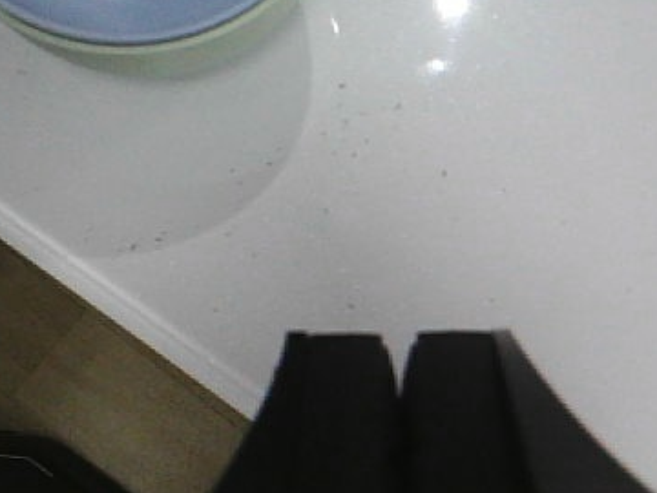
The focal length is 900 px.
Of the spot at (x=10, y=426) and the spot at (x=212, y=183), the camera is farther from the spot at (x=10, y=426).
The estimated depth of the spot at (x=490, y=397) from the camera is 10.0 cm.
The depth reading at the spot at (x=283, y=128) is 34.2 cm.
